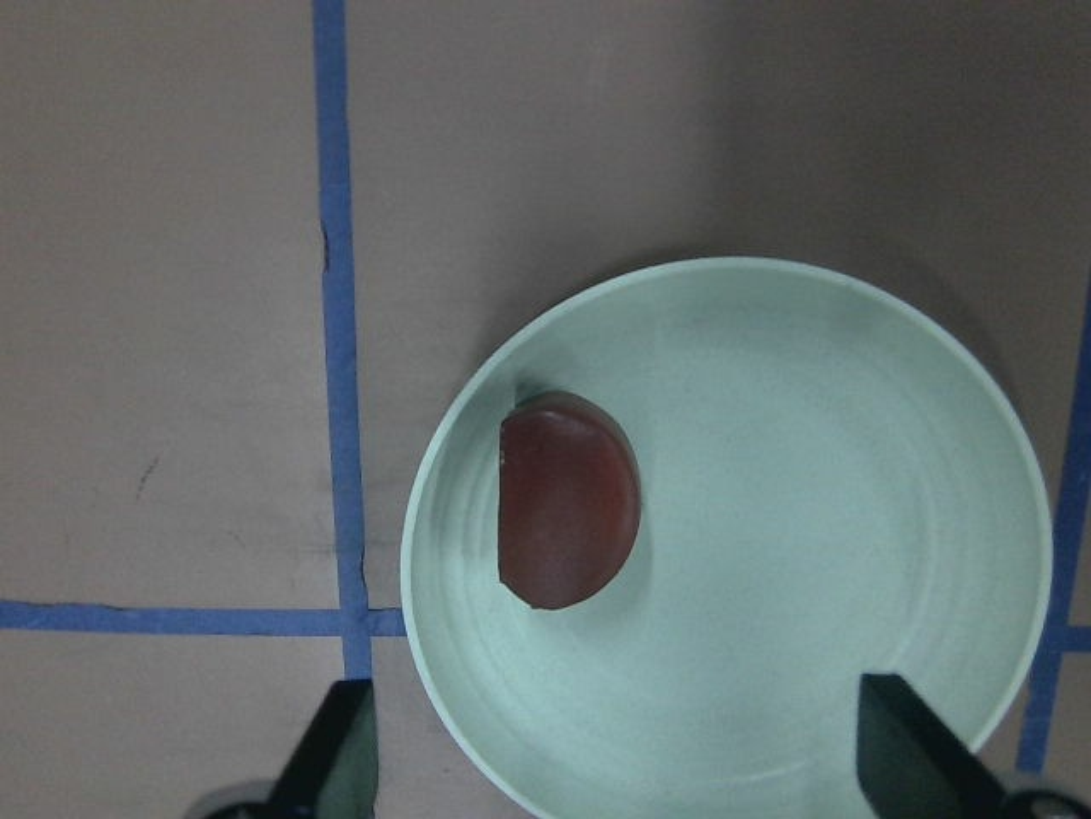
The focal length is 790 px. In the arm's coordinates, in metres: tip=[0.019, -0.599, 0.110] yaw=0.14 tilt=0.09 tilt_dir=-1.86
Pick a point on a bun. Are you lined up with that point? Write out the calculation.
Bun: pixel (566, 499)
Going straight down, the gripper lands at: (602, 563)
Error right in the image ~ -0.010 m
Error up in the image ~ 0.020 m
Image right, in the arm's axes = (cos(yaw), sin(yaw)) = (cos(0.14), sin(0.14)) = (0.990, 0.140)
Image up, in the arm's axes = (-sin(yaw), cos(yaw)) = (-0.140, 0.990)
Move = error right * image right + error up * image up = -0.010 * (0.990, 0.140) + 0.020 * (-0.140, 0.990) = (-0.013, 0.018) m
New position = tip + move = (0.019, -0.599) + (-0.013, 0.018) = (0.006, -0.581) m
Distance to move = sqrt((-0.013)**2 + 0.018**2) = 0.022 m
Lined up (within 0.02 m)? 0.022 >= 0.02, so no
